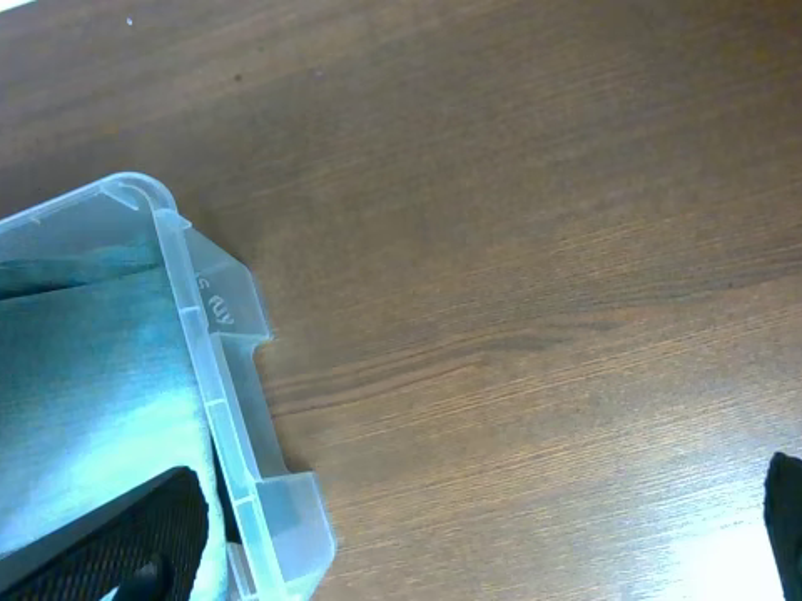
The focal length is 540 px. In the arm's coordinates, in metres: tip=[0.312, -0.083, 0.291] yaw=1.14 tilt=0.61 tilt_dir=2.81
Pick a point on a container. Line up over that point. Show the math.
Container: at (119, 209)
Going straight down, the gripper lands at: (490, 421)
Error right in the image: about -0.215 m
Error up in the image: about 0.123 m
Image right, in the arm's axes = (cos(yaw), sin(yaw)) = (cos(1.14), sin(1.14)) = (0.418, 0.909)
Image up, in the arm's axes = (-sin(yaw), cos(yaw)) = (-0.909, 0.418)
Move = error right * image right + error up * image up = -0.215 * (0.418, 0.909) + 0.123 * (-0.909, 0.418) = (-0.202, -0.144) m
Goal = tip + move = (0.312, -0.083) + (-0.202, -0.144) = (0.110, -0.227) m
Distance to move = sqrt((-0.202)^2 + (-0.144)^2) = 0.248 m
Lined up before the move (within 0.02 m)? 0.248 >= 0.02, so no
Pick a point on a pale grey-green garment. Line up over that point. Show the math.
Pale grey-green garment: at (67, 401)
Going straight down, the gripper lands at: (490, 421)
Error right in the image: about -0.290 m
Error up in the image: about 0.011 m
Image right, in the arm's axes = (cos(yaw), sin(yaw)) = (cos(1.14), sin(1.14)) = (0.418, 0.909)
Image up, in the arm's axes = (-sin(yaw), cos(yaw)) = (-0.909, 0.418)
Move = error right * image right + error up * image up = -0.290 * (0.418, 0.909) + 0.011 * (-0.909, 0.418) = (-0.131, -0.259) m
Goal = tip + move = (0.312, -0.083) + (-0.131, -0.259) = (0.181, -0.342) m
Distance to move = sqrt((-0.131)^2 + (-0.259)^2) = 0.290 m
Lined up before the move (within 0.02 m)? 0.290 >= 0.02, so no
